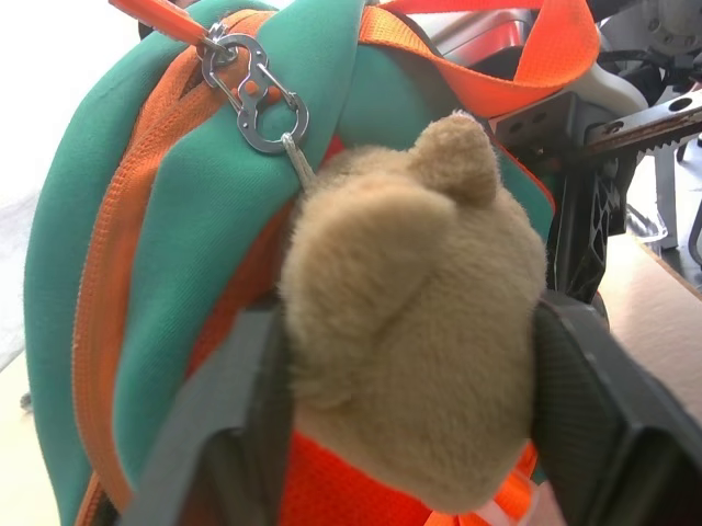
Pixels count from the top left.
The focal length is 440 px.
Point (208, 238) appears at a camera distance of 9.1 cm.
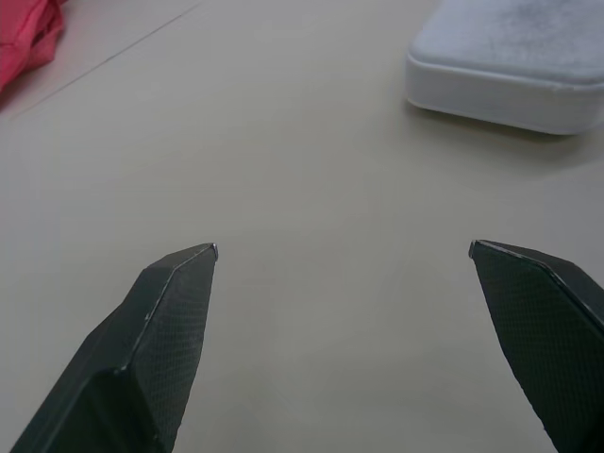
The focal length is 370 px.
Point (496, 75) appears at a camera distance of 14.1 cm.
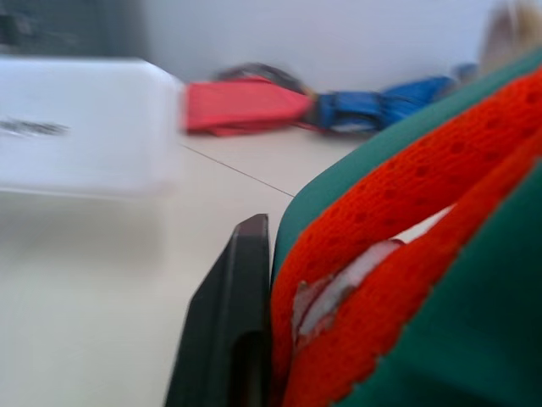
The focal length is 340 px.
Point (529, 236) appears at a camera distance of 4.7 cm.
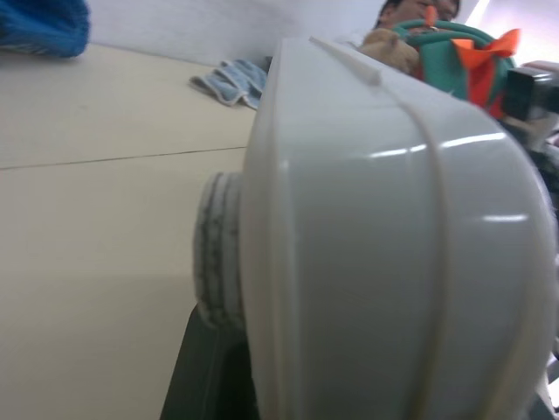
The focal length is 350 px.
Point (446, 118) appears at a camera distance of 6.1 cm.
